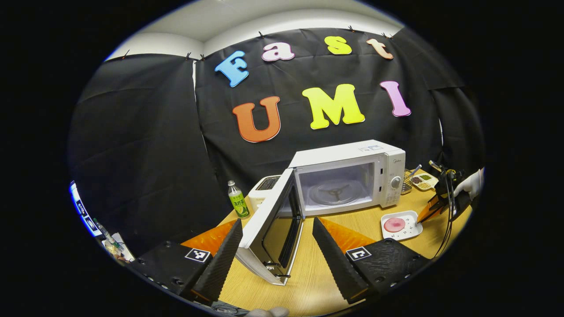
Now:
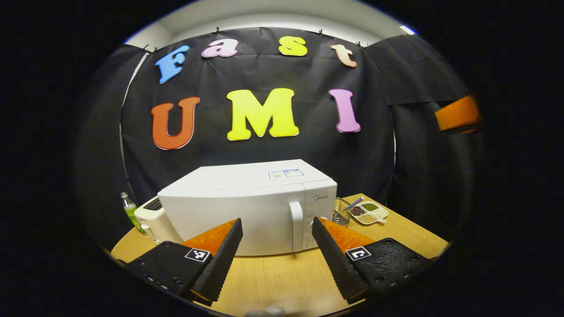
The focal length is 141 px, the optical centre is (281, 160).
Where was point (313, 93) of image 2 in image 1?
[368, 86]
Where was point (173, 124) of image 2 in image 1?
[259, 121]
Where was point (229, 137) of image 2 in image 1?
[312, 127]
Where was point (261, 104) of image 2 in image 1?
[332, 98]
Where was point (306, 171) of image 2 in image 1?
[383, 145]
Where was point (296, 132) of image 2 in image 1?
[363, 119]
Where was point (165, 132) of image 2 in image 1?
[253, 127]
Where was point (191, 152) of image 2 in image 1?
[278, 142]
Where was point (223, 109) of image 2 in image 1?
[302, 104]
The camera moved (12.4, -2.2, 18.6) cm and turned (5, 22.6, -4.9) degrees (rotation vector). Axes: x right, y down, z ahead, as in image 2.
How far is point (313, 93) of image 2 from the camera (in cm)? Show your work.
Match in image 1: (368, 86)
Lens distortion: too large to triangulate
Depth by eye ≈ 68.0 cm
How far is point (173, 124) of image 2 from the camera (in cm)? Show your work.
Match in image 1: (259, 121)
Lens distortion: too large to triangulate
Depth by eye ≈ 52.9 cm
